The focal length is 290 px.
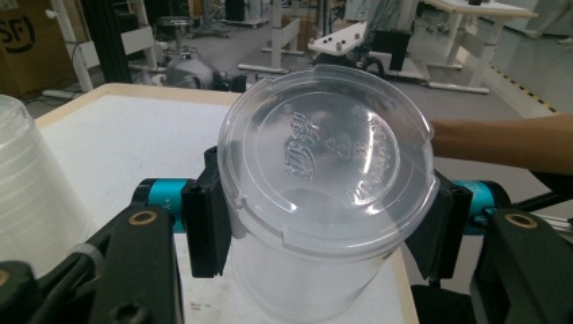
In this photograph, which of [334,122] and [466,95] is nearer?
[334,122]

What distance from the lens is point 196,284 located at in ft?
0.80

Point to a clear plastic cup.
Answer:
(318,203)

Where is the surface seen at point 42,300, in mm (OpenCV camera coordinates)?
(-43, 24, 51)

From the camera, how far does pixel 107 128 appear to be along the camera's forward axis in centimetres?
45.9

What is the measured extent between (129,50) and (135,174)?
226.7 centimetres

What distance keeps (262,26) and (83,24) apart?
3.25m

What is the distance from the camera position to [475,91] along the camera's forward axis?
2.54m

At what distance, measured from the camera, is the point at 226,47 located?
3.35m

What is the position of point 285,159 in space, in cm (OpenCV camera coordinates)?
(0.0, -0.1, 8.1)

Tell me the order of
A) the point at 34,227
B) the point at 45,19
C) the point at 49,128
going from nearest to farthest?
the point at 34,227 → the point at 49,128 → the point at 45,19

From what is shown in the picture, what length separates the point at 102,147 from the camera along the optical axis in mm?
412

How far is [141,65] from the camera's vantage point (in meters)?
2.57

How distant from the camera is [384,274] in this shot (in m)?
0.27

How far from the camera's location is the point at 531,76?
9.084ft

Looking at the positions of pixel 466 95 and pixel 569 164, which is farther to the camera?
pixel 466 95

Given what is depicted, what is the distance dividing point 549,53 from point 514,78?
1474 millimetres

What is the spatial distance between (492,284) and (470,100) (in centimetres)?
281.4
